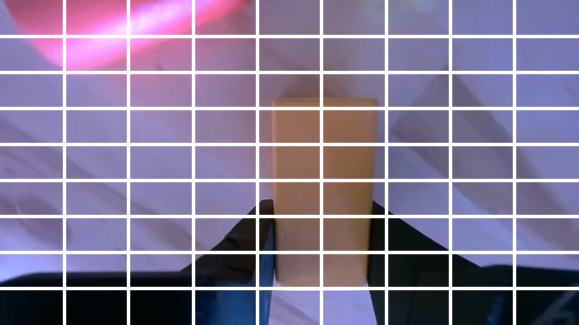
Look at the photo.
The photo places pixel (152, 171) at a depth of 114 mm.
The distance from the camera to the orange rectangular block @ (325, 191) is 84 mm.
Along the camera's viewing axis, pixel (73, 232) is 120 mm out.
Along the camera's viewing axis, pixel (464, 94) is 107 mm out.
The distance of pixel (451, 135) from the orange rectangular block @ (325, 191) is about 61 mm.
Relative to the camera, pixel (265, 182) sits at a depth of 115 mm.
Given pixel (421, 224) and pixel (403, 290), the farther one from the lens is pixel (421, 224).
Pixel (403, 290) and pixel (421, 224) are 56 mm apart.
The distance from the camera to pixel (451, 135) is 110 mm.
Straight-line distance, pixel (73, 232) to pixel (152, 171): 44 mm.
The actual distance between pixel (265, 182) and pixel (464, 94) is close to 81 mm.
